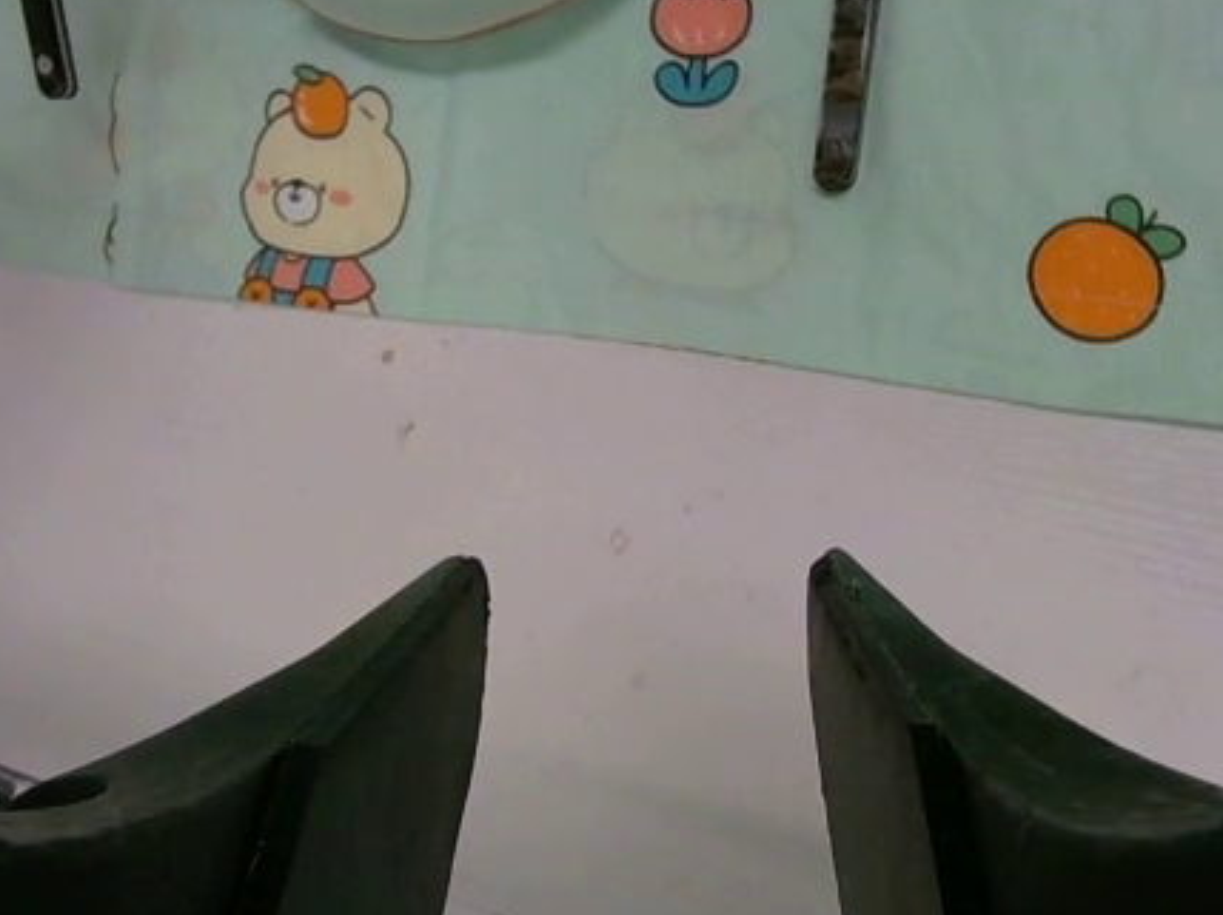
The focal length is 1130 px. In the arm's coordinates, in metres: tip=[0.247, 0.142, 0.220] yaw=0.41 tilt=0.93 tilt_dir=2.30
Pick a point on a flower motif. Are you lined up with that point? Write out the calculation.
Flower motif: pixel (699, 21)
Where the gripper would land if lowered straight down: (931, 484)
Gap right in the image ~ -0.067 m
Gap up in the image ~ 0.142 m
Image right, in the arm's axes = (cos(yaw), sin(yaw)) = (cos(0.41), sin(0.41)) = (0.917, 0.399)
Image up, in the arm's axes = (-sin(yaw), cos(yaw)) = (-0.399, 0.917)
Move = gap right * image right + gap up * image up = -0.067 * (0.917, 0.399) + 0.142 * (-0.399, 0.917) = (-0.118, 0.103) m
New position = tip + move = (0.247, 0.142) + (-0.118, 0.103) = (0.129, 0.245) m
Distance to move = sqrt((-0.118)**2 + 0.103**2) = 0.157 m
Lined up (within 0.02 m)? 0.157 >= 0.02, so no
